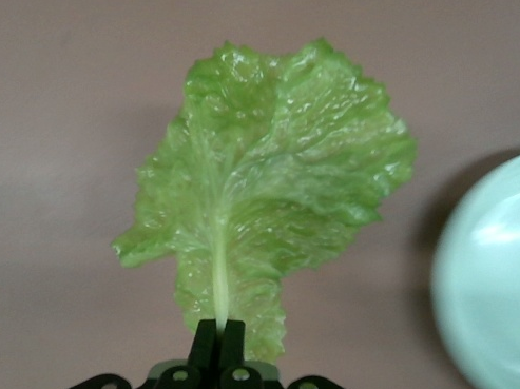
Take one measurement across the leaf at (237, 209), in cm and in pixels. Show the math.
Physical size ≈ 12.0 cm
Endpoints: (175, 294), (347, 59)
Apparent size = √((347 - 175)² + (294 - 59)²) = 291 px
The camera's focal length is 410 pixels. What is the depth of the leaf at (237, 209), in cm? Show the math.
Distance from the camera = focal length · physical size / apparent size = 410 · 12.0 / 291 = 16.9 cm
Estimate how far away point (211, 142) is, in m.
0.159
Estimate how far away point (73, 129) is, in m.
0.312
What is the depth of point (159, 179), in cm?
17.0
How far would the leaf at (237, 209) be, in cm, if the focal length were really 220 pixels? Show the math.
Distance from the camera = focal length · physical size / apparent size = 220 · 12.0 / 291 = 9.1 cm
